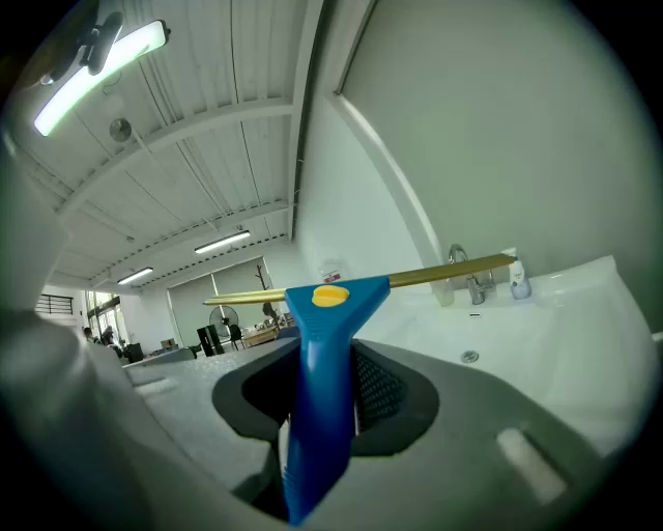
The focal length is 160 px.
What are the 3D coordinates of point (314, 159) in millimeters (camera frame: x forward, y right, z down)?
(1547, -175, -1178)

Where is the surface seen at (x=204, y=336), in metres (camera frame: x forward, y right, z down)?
(3.094, -3.130, 1.782)

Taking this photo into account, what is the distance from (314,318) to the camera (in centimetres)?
9.9

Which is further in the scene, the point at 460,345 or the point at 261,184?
the point at 261,184

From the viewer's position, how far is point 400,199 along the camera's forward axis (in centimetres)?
81.8

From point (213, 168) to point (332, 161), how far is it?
151.4cm

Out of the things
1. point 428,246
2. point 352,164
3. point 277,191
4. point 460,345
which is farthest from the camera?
point 277,191

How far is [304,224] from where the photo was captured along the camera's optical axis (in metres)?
2.937

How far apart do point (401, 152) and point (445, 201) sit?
0.407 meters

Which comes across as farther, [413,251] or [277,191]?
[277,191]

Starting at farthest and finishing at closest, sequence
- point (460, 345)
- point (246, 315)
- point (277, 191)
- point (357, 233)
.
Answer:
point (246, 315) → point (277, 191) → point (357, 233) → point (460, 345)

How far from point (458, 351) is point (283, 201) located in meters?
3.126

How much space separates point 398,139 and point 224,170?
2026mm

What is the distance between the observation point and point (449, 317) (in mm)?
514

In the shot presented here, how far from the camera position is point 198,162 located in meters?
1.300

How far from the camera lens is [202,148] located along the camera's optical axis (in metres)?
1.179

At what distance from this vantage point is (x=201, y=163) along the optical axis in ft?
4.382

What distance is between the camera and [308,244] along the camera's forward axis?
3138mm

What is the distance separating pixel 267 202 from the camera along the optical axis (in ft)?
8.852

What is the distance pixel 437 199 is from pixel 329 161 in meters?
1.006

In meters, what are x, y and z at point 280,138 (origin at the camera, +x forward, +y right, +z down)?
(1.532, -0.598, -1.518)

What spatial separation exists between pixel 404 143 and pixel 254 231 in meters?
3.614
